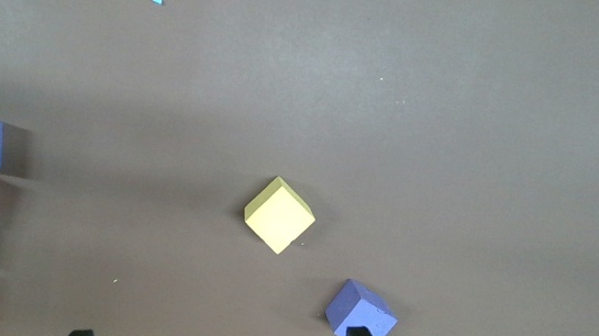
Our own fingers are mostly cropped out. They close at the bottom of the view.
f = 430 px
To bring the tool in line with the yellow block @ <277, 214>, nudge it right.
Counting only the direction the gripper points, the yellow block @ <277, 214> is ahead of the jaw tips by 33.7 cm.
